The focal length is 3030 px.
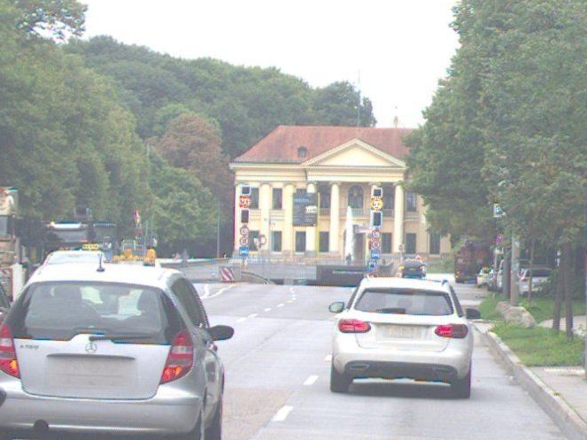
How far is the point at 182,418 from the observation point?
23.3 m

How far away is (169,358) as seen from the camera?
76.4 ft

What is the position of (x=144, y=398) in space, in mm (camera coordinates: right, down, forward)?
(-1132, 1355, 23227)

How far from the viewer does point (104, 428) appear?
76.4 ft

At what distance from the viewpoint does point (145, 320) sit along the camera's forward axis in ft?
76.5

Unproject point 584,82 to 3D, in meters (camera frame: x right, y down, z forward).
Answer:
(4.34, -2.03, 45.21)

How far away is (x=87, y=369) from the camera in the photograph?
23.4 metres

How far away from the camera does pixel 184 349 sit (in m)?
23.3

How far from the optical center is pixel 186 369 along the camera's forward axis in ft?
76.5

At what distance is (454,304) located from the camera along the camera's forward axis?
37.0m

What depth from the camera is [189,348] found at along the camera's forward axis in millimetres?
23274
